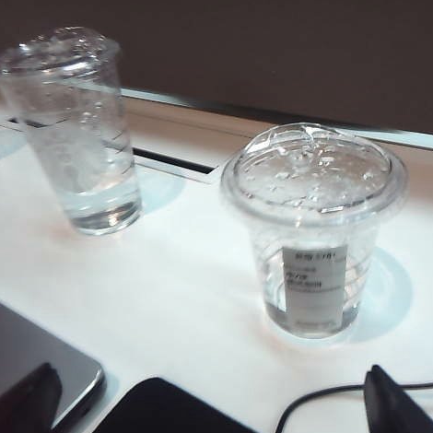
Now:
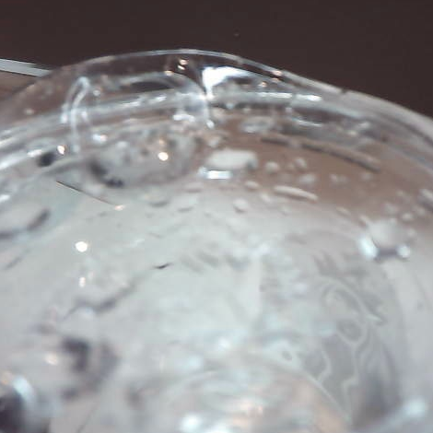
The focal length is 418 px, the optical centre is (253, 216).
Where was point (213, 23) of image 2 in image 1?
[258, 64]
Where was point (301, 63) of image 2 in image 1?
[318, 91]
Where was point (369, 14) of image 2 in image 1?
[362, 64]
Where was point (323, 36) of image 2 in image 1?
[333, 76]
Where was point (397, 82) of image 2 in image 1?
[380, 105]
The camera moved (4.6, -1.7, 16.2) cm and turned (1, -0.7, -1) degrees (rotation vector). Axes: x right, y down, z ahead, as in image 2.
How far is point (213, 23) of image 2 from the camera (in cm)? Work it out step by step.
Same point in image 1: (258, 64)
Lens distortion: small
Without the rotation = (258, 64) rotated by (-1, 0.7, 1) degrees = (266, 72)
Shift in x = 266 − 213 = 53 px
Pixels from centre = 266 − 253 = 13 px
Depth = (focal length × move right − pixels from centre × move ahead) ÷ shift = (418 × 4.6 − 13 × 16.2) ÷ 53 = (1922.8 − 210.6) ÷ 53 = 1712.2 ÷ 53 = 32.3 cm
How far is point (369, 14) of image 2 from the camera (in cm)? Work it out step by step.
Same point in image 1: (362, 64)
Lens distortion: small
Without the rotation = (362, 64) rotated by (-1, 0.7, 1) degrees = (369, 74)
Shift in y = 74 − 14 = 60 px
Pixels from centre = 74 − 216 = -142 px
Depth = (focal length × move down − pixels from centre × move ahead) ÷ shift = (418 × (-1.7) − (-142) × 16.2) ÷ 60 = (-710.6 − (-2300.4)) ÷ 60 = 1589.8 ÷ 60 = 26.5 cm
